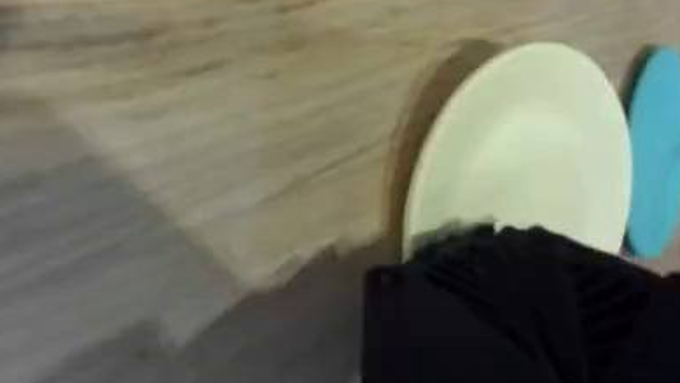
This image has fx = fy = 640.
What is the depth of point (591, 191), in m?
0.228
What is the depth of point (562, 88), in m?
0.211
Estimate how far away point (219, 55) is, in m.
0.137
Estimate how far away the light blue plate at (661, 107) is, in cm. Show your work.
Real span ≈ 11.5 cm
Edge pixels: (658, 254), (664, 48)
Span in the image = √((664 - 658)² + (254 - 48)²) = 206 px
Depth = focal length · real span / span in the image = 640 · 11.5 / 206 = 35.7 cm
